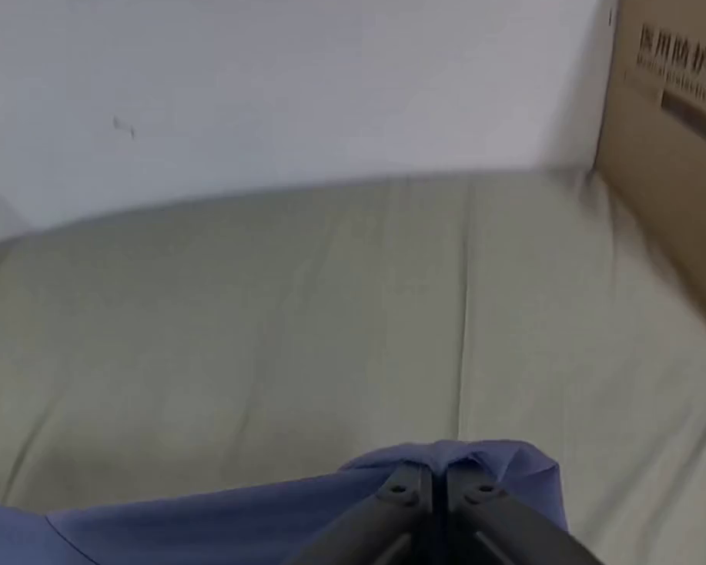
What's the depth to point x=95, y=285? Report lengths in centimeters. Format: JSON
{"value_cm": 65.4}
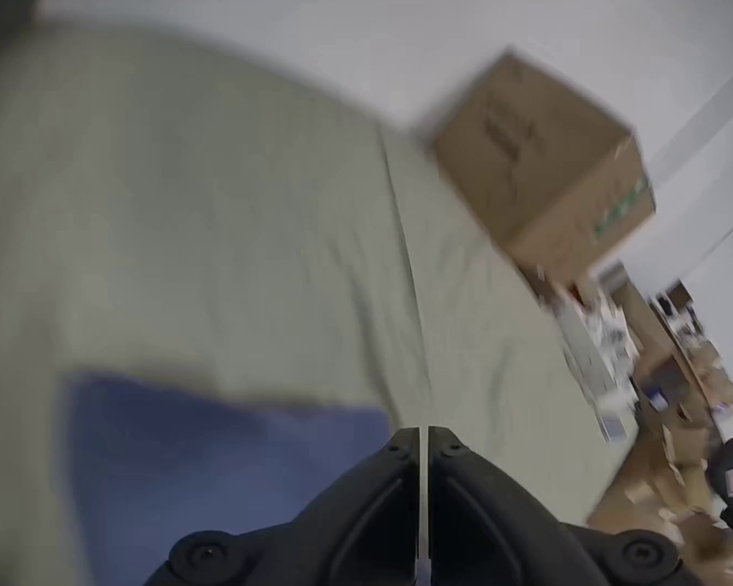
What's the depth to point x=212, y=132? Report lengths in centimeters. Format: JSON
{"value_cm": 36.7}
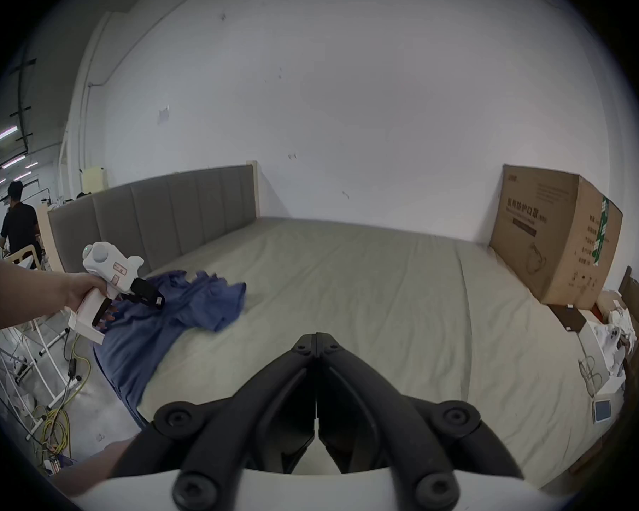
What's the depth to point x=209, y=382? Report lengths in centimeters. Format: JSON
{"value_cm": 27.5}
